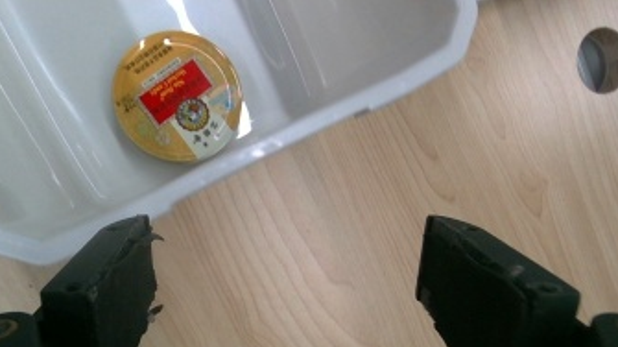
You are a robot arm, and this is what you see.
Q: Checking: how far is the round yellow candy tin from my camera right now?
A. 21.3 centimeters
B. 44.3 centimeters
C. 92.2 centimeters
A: A
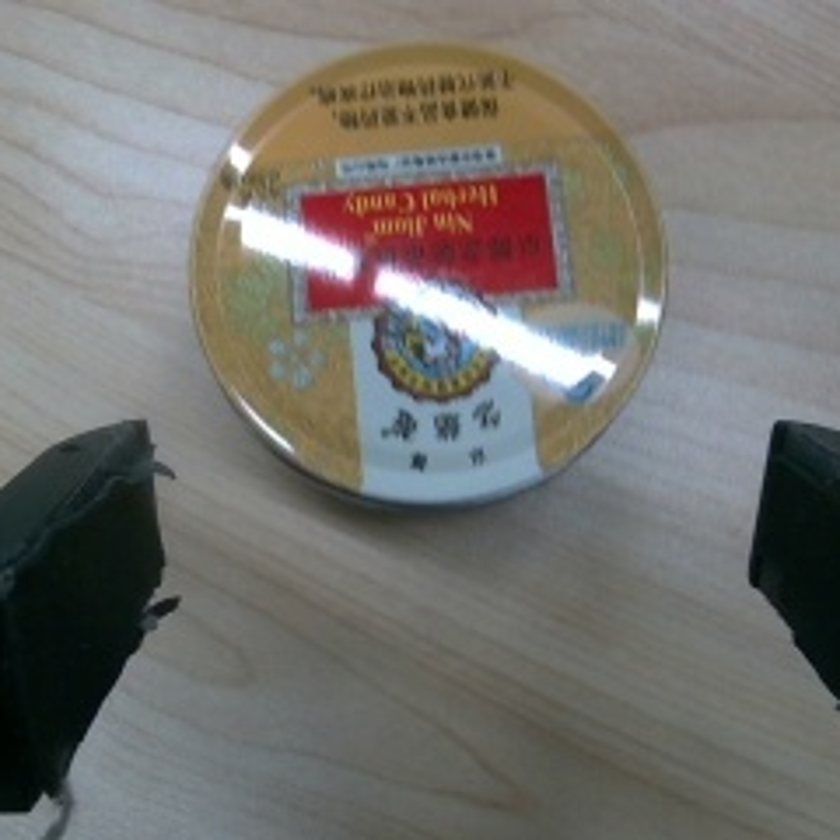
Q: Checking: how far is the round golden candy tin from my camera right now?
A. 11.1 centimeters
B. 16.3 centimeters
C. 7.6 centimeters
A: A
